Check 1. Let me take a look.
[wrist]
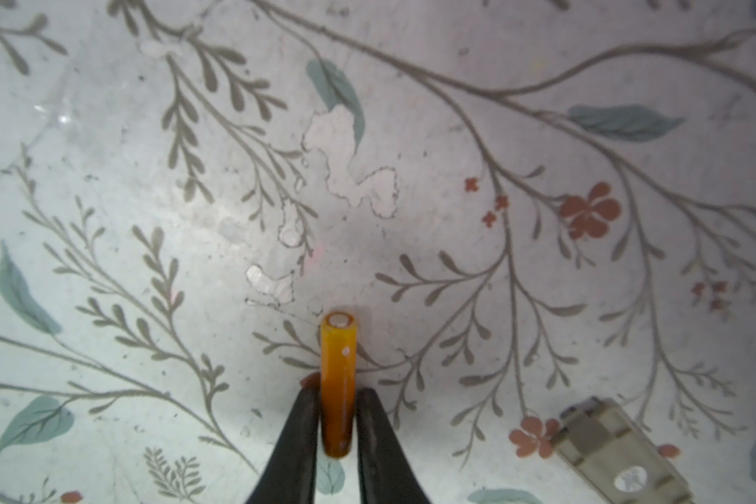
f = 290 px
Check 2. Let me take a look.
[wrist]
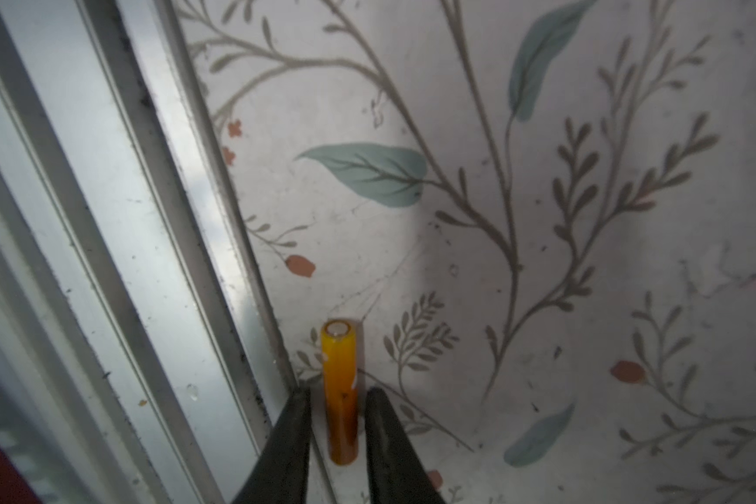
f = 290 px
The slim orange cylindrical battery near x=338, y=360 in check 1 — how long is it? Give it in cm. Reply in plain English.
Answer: Roughly 4.5 cm at its longest.
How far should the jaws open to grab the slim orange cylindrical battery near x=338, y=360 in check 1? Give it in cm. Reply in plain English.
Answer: Something like 1.0 cm.
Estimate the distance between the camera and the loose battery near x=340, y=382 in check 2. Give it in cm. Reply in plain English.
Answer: The depth is 8.8 cm.
